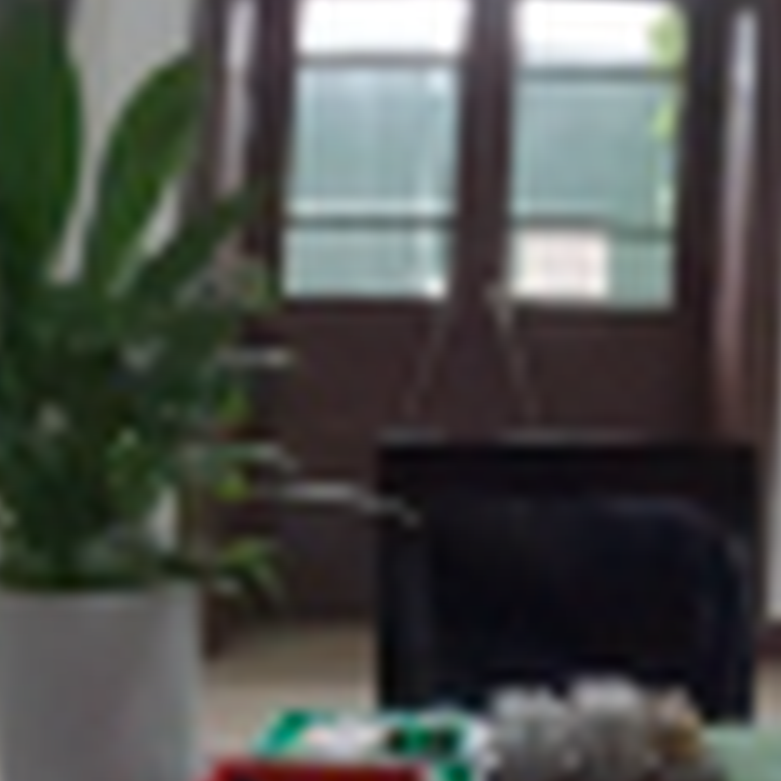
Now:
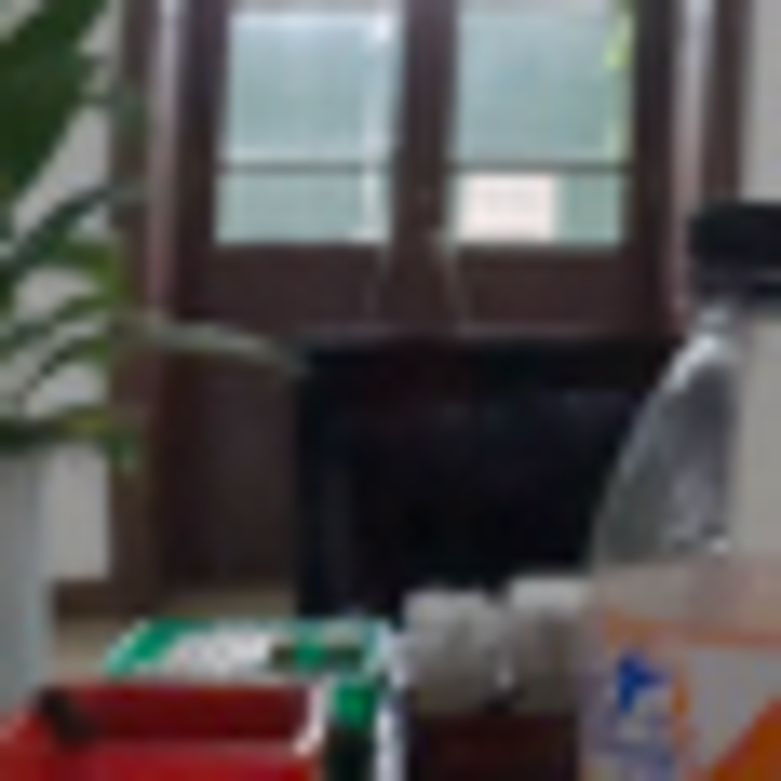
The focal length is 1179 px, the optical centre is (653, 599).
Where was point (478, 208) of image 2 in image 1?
[533, 266]
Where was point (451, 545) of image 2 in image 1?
[515, 628]
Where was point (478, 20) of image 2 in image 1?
[532, 84]
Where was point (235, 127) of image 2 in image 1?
[300, 183]
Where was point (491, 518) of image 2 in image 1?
[547, 599]
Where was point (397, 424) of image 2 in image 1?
[471, 519]
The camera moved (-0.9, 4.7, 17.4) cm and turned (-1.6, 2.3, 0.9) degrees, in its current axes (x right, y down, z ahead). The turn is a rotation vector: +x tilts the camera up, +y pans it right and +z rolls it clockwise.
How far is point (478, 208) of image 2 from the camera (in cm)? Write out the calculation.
Same point in image 1: (533, 266)
Lens distortion: too large to triangulate
Estimated depth ≈ 386.9 cm
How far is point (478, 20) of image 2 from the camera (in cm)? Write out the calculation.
Same point in image 1: (532, 84)
Lens distortion: too large to triangulate
Estimated depth ≈ 367.9 cm
